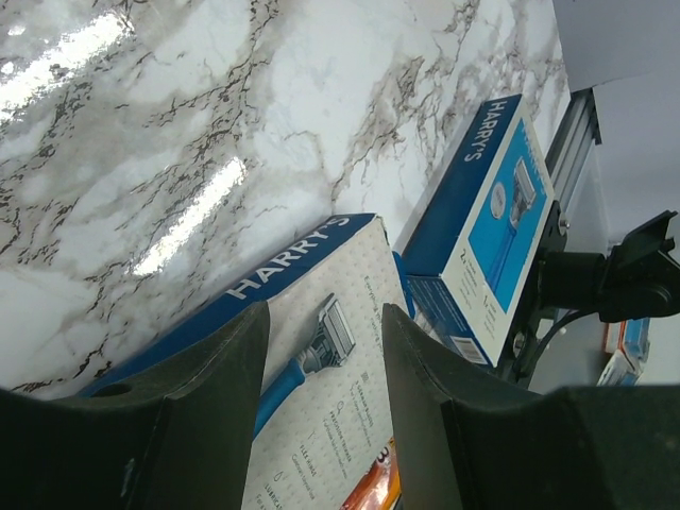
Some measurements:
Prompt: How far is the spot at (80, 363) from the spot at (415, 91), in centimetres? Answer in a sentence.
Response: A straight line from the spot at (80, 363) to the spot at (415, 91) would be 25.0 cm long.

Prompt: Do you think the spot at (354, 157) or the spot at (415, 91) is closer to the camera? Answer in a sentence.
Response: Between the spot at (354, 157) and the spot at (415, 91), the lens is nearest to the spot at (354, 157).

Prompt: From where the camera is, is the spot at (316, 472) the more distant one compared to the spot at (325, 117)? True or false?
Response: False

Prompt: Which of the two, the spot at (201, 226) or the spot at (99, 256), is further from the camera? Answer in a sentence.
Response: Between the spot at (99, 256) and the spot at (201, 226), the one that lies farther from the camera is the spot at (201, 226).

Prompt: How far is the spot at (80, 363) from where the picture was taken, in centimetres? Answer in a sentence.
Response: The estimated depth of the spot at (80, 363) from the camera is 14.4 cm.

